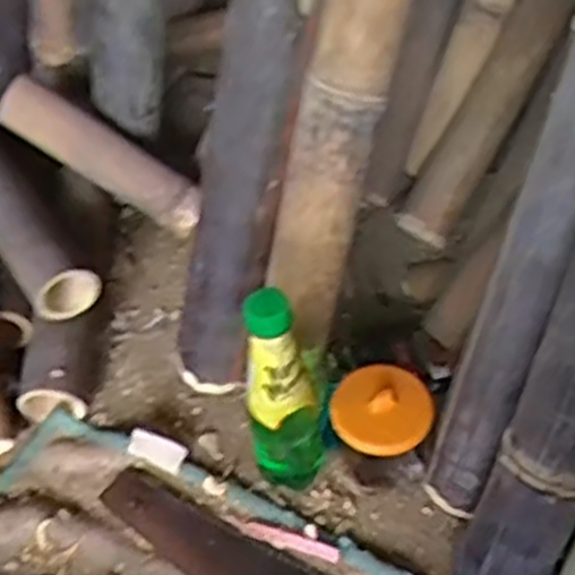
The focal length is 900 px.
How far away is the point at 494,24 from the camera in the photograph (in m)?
0.87

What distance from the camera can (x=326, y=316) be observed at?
72.5 cm

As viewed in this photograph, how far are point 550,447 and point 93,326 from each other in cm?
42.7

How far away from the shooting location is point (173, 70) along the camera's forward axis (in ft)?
3.69

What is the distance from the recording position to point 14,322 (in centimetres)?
81.4

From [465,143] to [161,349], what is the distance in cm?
35.5

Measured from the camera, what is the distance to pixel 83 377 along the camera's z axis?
2.557 feet

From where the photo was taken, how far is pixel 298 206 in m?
0.68

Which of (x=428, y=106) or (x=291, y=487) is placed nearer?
(x=291, y=487)

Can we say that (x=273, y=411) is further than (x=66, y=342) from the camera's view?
No

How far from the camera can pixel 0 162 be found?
0.85m

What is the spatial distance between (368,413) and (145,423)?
0.21 metres

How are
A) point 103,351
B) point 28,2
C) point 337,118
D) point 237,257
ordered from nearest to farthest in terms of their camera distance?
point 337,118 < point 237,257 < point 103,351 < point 28,2

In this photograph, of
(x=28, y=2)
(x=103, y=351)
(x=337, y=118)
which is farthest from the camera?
(x=28, y=2)

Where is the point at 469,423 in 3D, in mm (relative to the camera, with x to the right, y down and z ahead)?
(137, 103, 667)

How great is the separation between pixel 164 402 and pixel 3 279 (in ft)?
0.58

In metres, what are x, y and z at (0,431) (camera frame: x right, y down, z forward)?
(-0.234, 0.118, 0.747)

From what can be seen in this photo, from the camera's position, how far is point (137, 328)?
85.2cm

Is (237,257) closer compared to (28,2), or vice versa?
(237,257)

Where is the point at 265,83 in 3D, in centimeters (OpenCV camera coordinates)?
(-1.6, -14.7, 65.1)

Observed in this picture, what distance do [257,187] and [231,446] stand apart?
23.1 cm

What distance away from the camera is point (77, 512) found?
73.1cm

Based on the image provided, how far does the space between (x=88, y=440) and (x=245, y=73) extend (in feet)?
1.11
